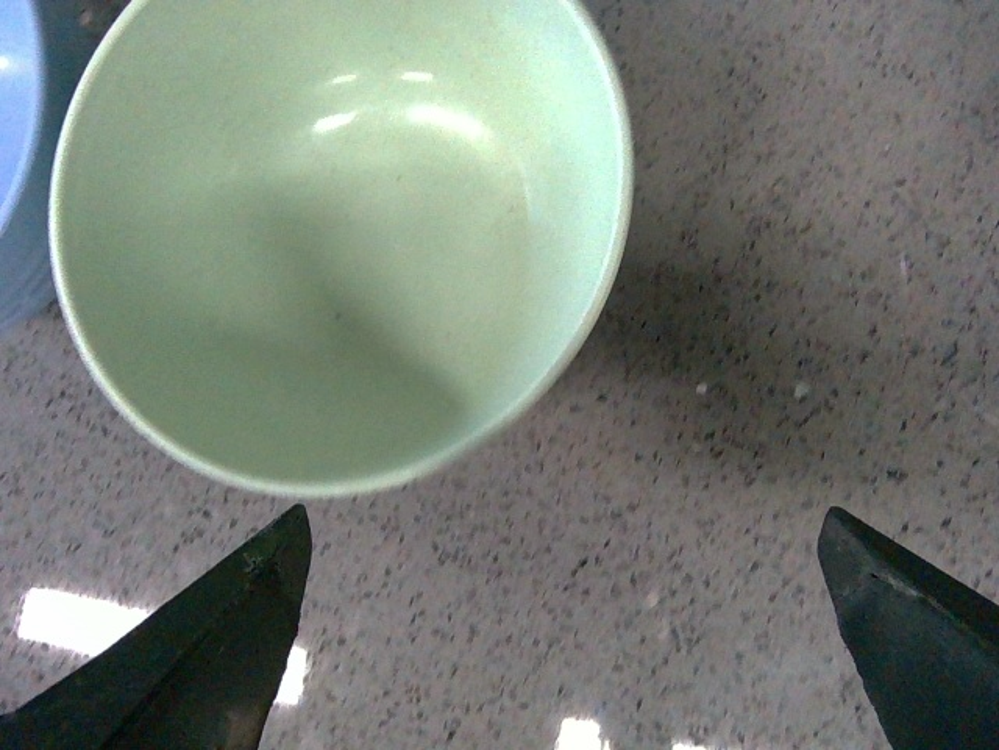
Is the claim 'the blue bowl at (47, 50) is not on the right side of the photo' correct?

yes

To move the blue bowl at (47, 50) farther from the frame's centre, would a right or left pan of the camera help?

right

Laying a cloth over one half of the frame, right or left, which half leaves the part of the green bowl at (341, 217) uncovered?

right

